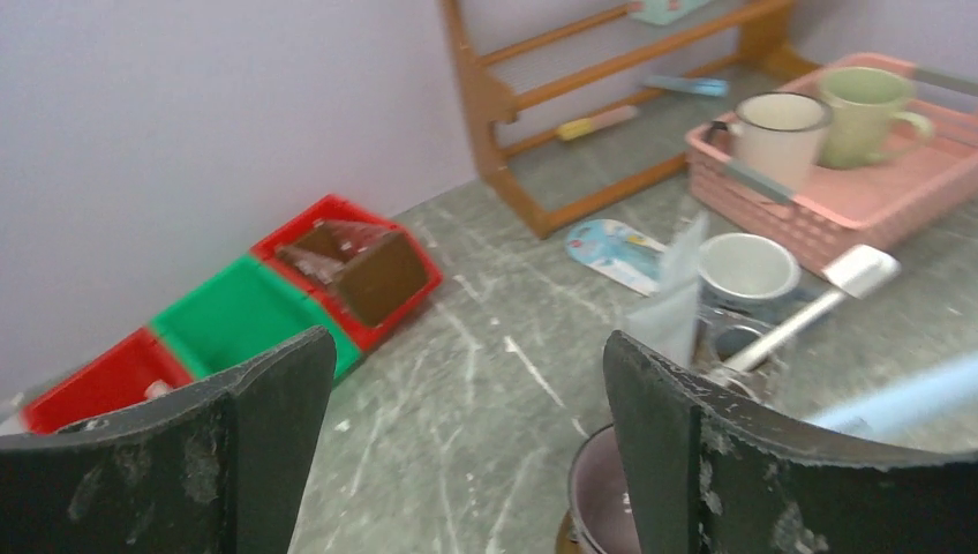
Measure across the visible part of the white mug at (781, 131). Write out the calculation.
Real size ≈ 9.7 cm
Edges: (737, 107), (819, 152)
Size in the image = √((819 − 737)² + (152 − 107)²) = 94 px
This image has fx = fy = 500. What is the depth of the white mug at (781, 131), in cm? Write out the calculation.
Distance from the camera = focal length × real size ÷ size in the image = 500 × 9.7 ÷ 94 = 51.6 cm
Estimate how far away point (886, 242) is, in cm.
47.9
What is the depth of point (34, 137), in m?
0.461
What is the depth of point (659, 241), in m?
0.562
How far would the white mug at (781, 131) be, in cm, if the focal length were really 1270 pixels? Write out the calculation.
Distance from the camera = focal length × real size ÷ size in the image = 1270 × 9.7 ÷ 94 = 131.1 cm
